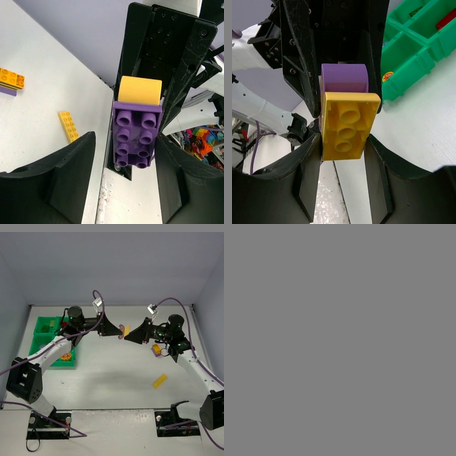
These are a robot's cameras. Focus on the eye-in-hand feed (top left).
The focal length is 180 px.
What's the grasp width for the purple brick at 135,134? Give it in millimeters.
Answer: ~31 millimeters
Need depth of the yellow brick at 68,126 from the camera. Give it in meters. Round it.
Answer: ~0.48 meters
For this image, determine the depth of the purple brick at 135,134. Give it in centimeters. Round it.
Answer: ~13 centimeters
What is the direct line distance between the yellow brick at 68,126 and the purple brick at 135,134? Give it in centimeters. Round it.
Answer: ~39 centimeters
